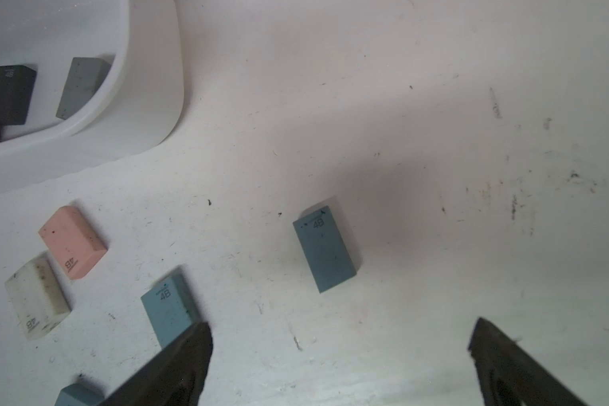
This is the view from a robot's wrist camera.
> Describe the move, relative to the hand, that would put the fingertips at the white storage box near (52, 4).
left by 9.5 inches; up by 4.4 inches; forward by 7.7 inches
> How far does the blue-grey rectangular rubber eraser near (323, 246) sit to either side of the jaws?
left by 0.4 inches
> Tool tip moves 3 inches along its heading. Still short of the blue eraser near (169, 304) afterwards?
no
